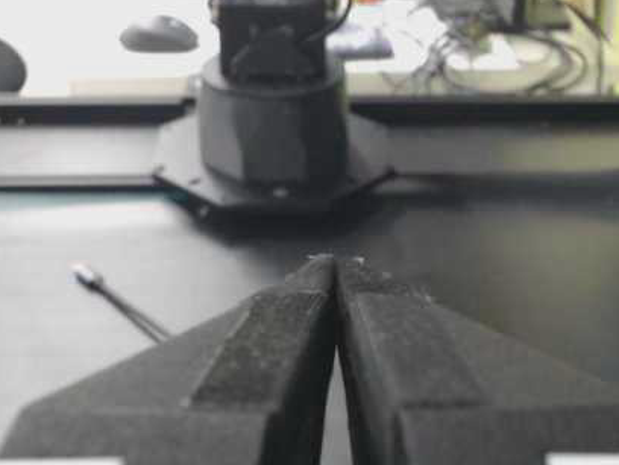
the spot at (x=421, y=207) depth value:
66.2 cm.
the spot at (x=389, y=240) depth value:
62.2 cm.
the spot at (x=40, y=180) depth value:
67.8 cm.
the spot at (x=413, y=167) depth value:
72.0 cm.
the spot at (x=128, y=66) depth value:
109.6 cm.
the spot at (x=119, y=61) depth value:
111.2 cm.
